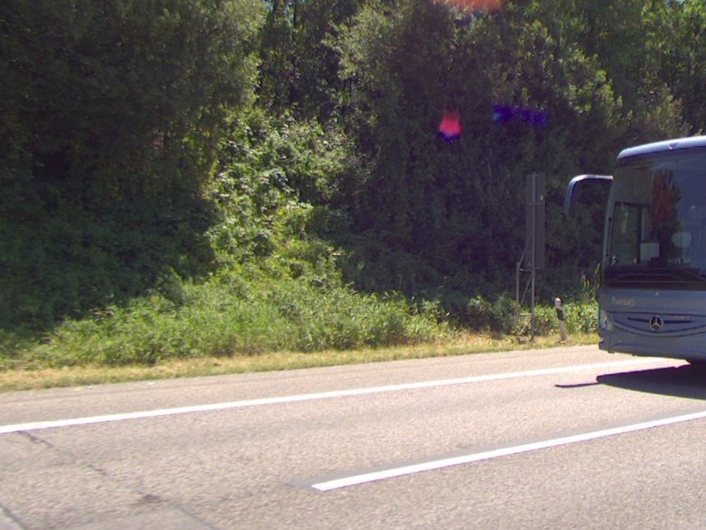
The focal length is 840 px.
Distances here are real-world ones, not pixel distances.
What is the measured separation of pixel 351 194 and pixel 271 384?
12.9 metres

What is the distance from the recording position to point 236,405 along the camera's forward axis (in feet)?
30.6

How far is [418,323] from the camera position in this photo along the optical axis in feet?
58.7

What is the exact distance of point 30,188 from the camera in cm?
1831

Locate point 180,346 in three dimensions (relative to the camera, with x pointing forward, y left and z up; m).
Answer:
(15.10, 3.01, -1.37)

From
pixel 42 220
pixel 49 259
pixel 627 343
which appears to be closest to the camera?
pixel 627 343

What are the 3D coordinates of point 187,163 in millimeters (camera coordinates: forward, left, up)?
(21407, 4075, 2429)

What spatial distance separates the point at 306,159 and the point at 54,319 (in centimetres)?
1023

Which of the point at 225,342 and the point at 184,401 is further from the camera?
the point at 225,342

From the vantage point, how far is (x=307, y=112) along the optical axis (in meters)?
26.8

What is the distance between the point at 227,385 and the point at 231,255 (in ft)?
26.8

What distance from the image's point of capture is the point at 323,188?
23.4 meters

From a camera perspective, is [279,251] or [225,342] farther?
[279,251]

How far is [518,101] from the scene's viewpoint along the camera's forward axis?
2386 centimetres

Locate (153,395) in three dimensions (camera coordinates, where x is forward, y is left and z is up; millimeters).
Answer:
(10358, 2387, -1510)

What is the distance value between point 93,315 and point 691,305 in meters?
10.3

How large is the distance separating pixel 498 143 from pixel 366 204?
4.37 metres

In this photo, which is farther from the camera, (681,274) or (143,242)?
(143,242)

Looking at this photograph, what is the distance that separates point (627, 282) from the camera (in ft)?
40.7

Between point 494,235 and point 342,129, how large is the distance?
6426 millimetres

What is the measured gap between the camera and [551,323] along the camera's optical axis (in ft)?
67.5

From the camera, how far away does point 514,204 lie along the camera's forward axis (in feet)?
75.0

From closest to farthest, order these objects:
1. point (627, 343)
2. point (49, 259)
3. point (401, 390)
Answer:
point (401, 390)
point (627, 343)
point (49, 259)
